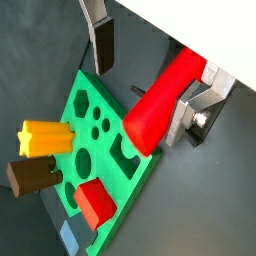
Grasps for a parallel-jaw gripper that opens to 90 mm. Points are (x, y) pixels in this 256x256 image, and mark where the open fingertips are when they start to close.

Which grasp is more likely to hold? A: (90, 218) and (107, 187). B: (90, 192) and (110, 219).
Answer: A

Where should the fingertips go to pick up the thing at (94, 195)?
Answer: [[87, 175], [111, 225]]

